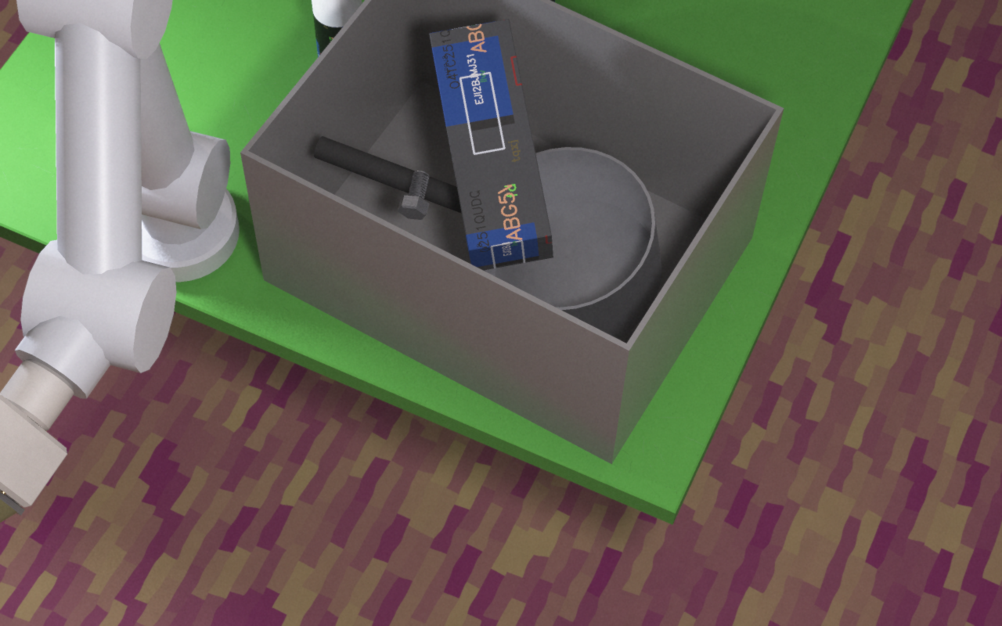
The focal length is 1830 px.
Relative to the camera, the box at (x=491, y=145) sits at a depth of 1.65 m.
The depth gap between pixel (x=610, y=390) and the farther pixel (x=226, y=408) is 0.92 m.
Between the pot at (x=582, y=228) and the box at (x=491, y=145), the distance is 0.17 m.
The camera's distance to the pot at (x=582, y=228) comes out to 1.78 m.
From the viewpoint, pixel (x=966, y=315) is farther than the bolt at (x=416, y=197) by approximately 0.96 m.
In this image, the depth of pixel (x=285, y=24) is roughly 2.01 m.
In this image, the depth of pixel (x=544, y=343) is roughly 1.63 m.
